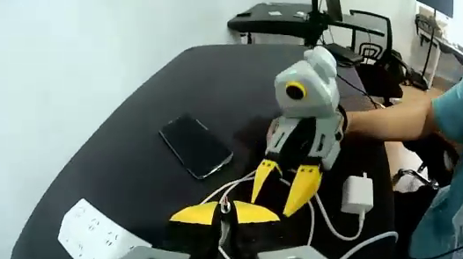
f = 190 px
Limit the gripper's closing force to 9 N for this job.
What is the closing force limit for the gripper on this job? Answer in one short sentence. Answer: The closing force limit is 9 N.
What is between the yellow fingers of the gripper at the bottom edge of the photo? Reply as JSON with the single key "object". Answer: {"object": "white cable"}
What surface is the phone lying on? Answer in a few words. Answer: A black desk
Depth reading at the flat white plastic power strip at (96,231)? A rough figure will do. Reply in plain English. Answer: From where the picture was taken, the flat white plastic power strip at (96,231) is about 19 cm away.
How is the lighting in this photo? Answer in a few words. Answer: Bright indoor lighting
